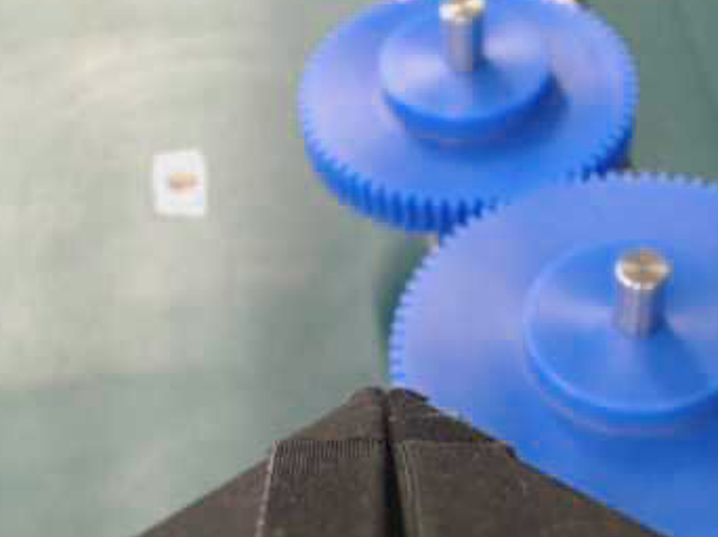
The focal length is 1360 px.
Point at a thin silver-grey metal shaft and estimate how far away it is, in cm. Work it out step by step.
Pixel: (639, 269)
Edges: (640, 336), (644, 248)
Size in the image = √((644 - 640)² + (336 - 248)²) = 88 px
True size ≈ 2.0 cm
Depth = focal length · true size / size in the image = 1360 · 2.0 / 88 = 30.9 cm
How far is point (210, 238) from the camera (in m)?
0.429
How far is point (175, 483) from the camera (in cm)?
37.3
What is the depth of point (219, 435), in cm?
38.2
